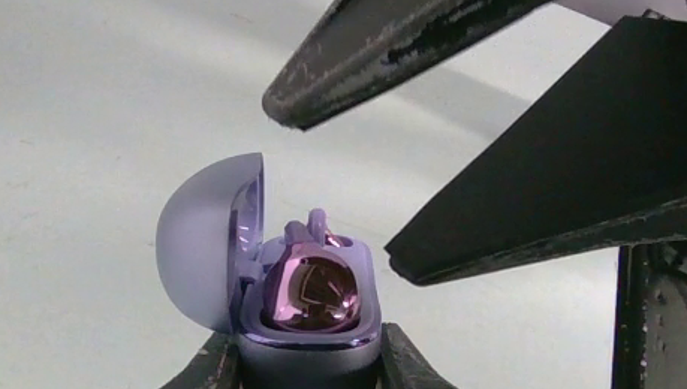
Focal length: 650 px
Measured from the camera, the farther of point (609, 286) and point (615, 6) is point (615, 6).
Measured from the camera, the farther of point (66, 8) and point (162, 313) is point (66, 8).
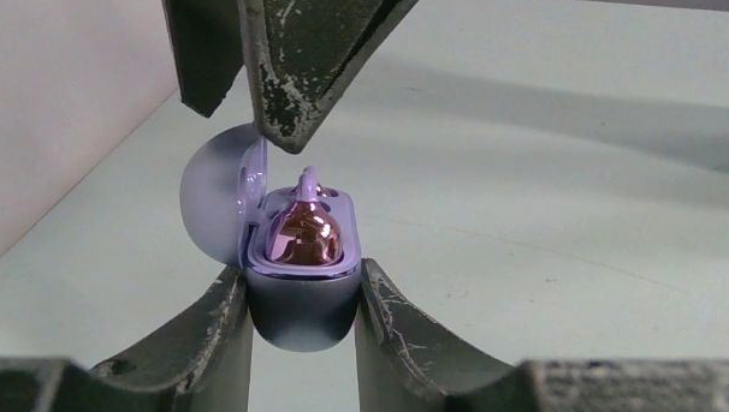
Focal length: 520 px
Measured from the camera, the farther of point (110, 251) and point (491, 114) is point (491, 114).
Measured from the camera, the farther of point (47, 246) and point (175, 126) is point (175, 126).
